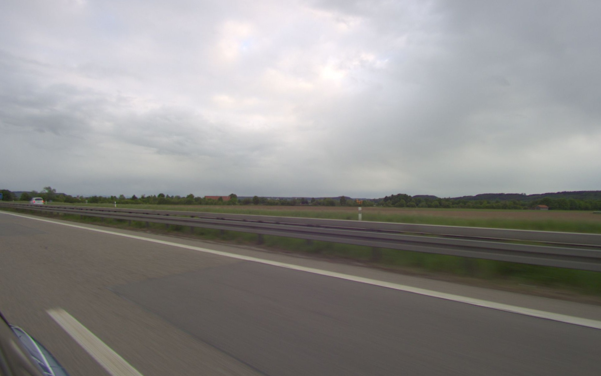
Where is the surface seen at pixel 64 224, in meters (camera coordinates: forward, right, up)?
(18.19, -13.28, -2.00)

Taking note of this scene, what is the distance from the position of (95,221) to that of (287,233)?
16.2 m

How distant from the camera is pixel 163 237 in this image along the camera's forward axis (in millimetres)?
11928

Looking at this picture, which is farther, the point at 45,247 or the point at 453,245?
the point at 45,247

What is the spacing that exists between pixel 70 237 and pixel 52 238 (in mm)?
543

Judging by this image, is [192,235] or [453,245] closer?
[453,245]

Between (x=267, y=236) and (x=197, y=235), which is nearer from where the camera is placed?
(x=267, y=236)

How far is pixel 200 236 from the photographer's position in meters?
11.7

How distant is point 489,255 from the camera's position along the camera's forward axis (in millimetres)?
5632

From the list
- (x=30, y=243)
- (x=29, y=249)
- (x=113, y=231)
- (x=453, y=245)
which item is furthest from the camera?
(x=113, y=231)

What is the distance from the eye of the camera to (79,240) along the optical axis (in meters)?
11.2

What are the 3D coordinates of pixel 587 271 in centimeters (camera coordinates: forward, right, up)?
(559, 492, -138)

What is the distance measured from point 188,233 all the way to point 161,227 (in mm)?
2581

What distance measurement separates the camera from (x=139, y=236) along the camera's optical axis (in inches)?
488

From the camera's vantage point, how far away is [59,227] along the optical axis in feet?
54.8

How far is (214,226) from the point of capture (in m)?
11.1

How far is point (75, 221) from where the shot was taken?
20.3 meters

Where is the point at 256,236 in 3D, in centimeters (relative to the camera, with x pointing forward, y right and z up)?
(1088, -147, -156)

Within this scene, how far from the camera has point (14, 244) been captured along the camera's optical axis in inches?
406

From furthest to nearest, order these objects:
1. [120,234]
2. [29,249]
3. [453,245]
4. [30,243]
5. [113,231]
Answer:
1. [113,231]
2. [120,234]
3. [30,243]
4. [29,249]
5. [453,245]

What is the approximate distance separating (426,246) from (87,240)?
11.1 meters

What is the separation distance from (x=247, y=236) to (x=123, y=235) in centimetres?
528

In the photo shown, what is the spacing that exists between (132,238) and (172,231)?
1.96 meters
